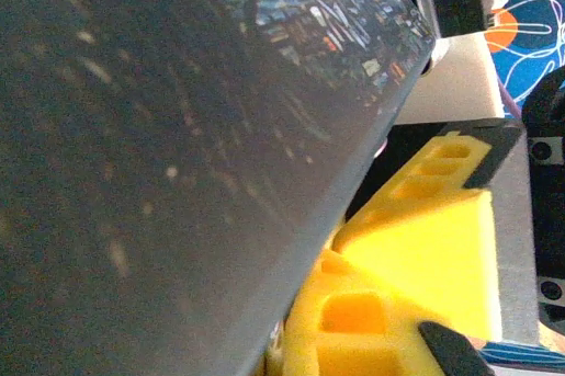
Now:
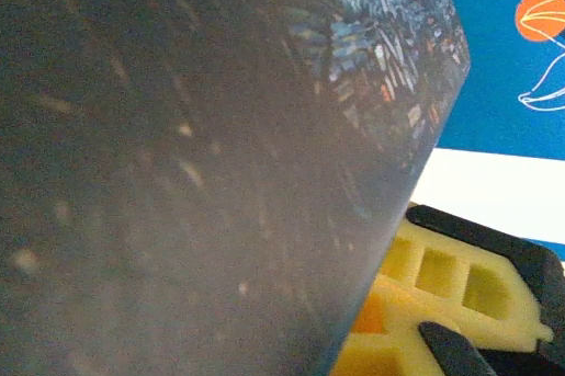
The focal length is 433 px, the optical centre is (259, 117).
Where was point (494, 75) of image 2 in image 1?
hidden
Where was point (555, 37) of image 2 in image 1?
[509, 47]
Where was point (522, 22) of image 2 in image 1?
hidden
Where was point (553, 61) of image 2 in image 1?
[512, 67]
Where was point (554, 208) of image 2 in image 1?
hidden
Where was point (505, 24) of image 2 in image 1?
hidden
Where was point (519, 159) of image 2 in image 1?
hidden
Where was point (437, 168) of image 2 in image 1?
hidden
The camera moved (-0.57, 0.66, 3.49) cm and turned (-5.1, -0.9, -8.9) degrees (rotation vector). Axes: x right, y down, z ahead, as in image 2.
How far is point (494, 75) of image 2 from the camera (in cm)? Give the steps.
Match in image 1: hidden, so can't triangulate
Depth by eye ≈ 57.1 cm
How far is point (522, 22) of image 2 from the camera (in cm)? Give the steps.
Match in image 1: hidden, so can't triangulate
Depth by eye ≈ 54.2 cm
